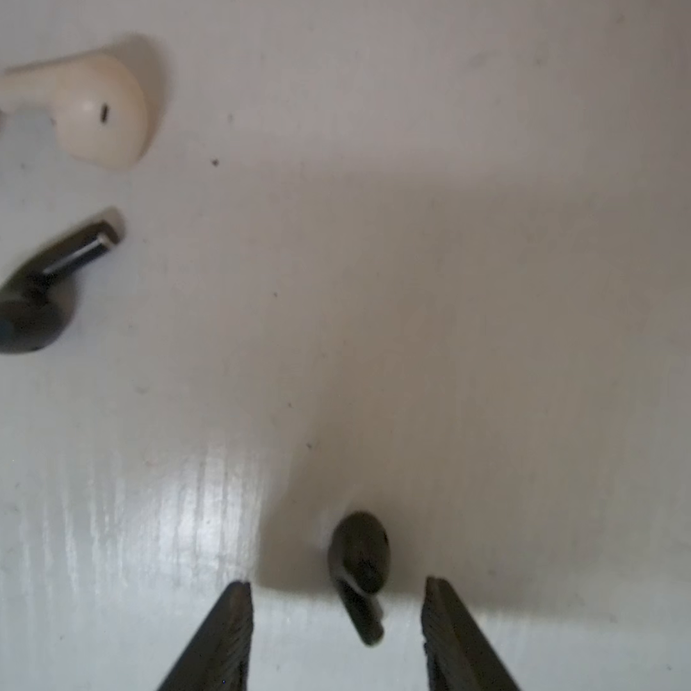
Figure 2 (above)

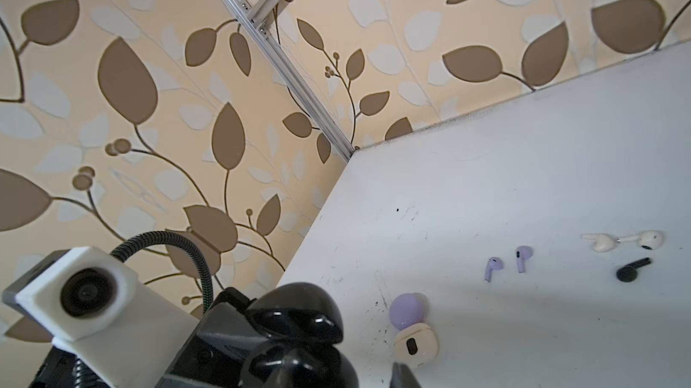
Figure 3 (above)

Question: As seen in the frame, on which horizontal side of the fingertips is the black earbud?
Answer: right

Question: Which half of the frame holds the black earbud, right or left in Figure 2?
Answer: left

